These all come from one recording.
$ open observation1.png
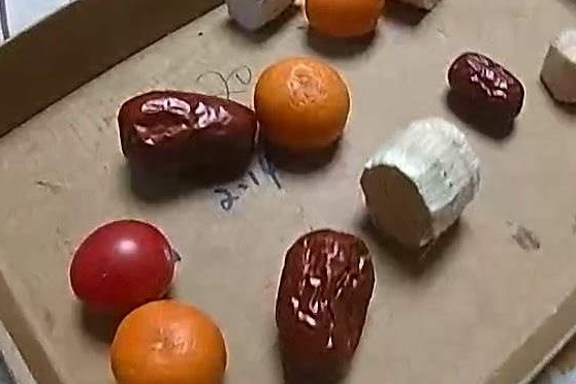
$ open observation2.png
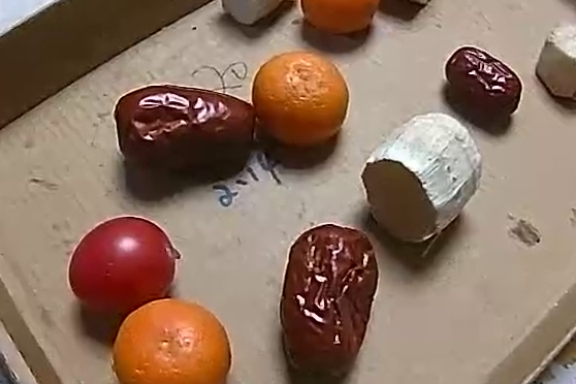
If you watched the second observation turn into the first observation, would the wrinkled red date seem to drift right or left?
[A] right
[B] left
[B]
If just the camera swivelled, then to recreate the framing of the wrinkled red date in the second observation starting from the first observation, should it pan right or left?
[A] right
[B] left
[B]
